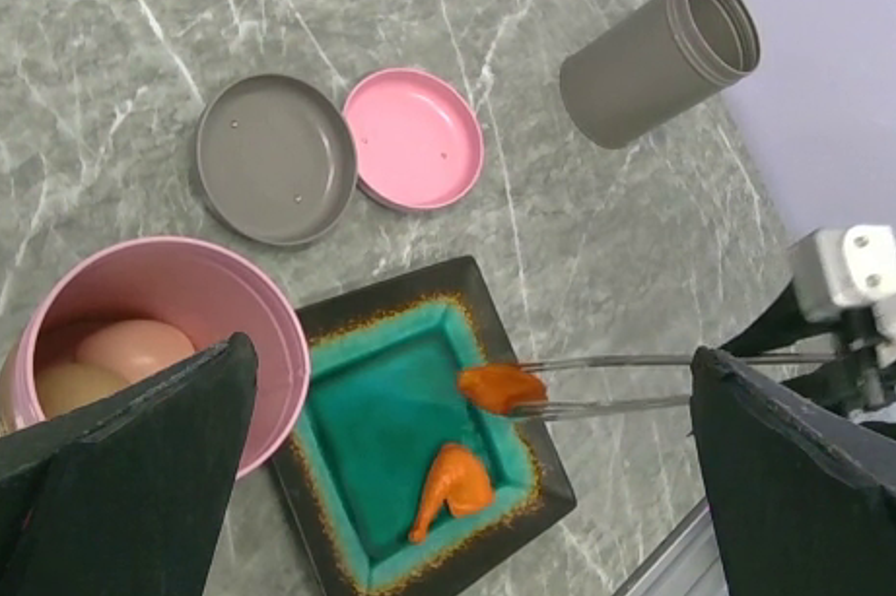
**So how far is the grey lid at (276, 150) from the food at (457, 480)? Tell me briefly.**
I get 25 cm.

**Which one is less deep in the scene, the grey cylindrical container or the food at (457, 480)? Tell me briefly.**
It's the food.

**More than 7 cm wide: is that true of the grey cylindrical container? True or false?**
true

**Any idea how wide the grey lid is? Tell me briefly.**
Around 11 cm, I'd say.

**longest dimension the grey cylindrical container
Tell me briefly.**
close to 18 cm

